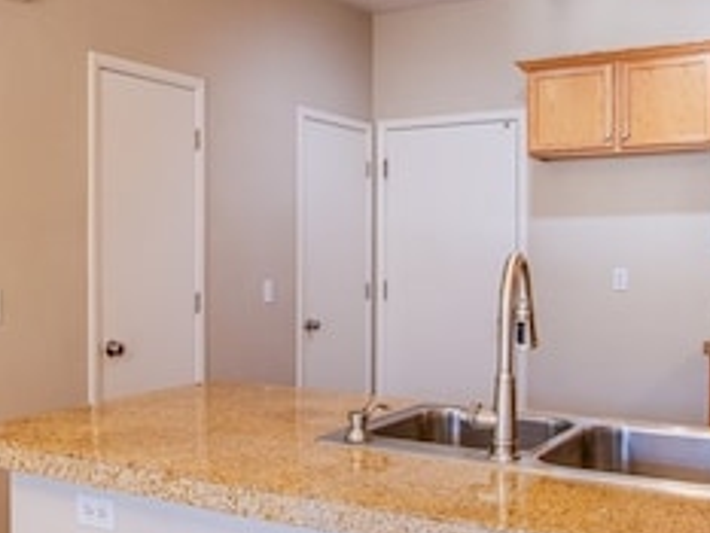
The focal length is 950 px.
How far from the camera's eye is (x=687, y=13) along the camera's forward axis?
4871 mm

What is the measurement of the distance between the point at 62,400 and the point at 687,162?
10.7 ft

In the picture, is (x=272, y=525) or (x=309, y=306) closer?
(x=272, y=525)

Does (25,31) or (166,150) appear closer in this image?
(25,31)

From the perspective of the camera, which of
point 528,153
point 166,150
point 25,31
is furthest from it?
point 528,153

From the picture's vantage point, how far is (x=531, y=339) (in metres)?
1.93

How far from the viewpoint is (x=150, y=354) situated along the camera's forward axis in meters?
3.99

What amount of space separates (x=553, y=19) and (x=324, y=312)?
79.5 inches

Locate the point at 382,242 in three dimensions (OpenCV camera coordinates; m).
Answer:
(0.15, -0.15, 5.69)

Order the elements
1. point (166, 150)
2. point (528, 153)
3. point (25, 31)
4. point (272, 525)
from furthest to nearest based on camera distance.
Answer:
point (528, 153)
point (166, 150)
point (25, 31)
point (272, 525)

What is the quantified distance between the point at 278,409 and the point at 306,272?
9.18 ft

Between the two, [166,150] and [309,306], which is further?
[309,306]

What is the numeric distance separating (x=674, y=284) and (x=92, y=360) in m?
2.95

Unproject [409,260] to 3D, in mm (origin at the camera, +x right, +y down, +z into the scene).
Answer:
(308, -38, 5634)

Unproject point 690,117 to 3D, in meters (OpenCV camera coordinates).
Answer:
(1.58, -0.71, 4.62)

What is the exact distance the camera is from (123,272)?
3842 mm

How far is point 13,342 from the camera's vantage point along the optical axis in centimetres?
334

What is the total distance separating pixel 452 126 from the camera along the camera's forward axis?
550 cm

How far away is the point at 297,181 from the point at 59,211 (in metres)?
1.72

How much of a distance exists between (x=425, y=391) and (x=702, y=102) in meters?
2.22

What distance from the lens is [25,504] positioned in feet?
6.98

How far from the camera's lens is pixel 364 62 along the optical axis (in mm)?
5640

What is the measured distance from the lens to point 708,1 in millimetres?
4830
